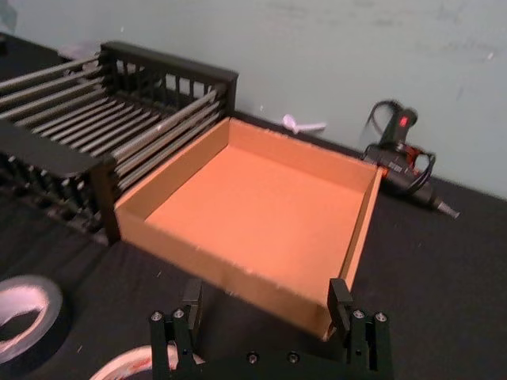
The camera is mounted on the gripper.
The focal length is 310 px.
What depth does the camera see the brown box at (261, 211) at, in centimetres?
33.0 centimetres.
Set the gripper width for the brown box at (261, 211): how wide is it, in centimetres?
20.2 centimetres.
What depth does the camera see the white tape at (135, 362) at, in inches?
7.7 inches.
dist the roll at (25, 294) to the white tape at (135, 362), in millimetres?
90 millimetres.
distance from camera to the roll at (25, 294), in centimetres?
21.0 centimetres.
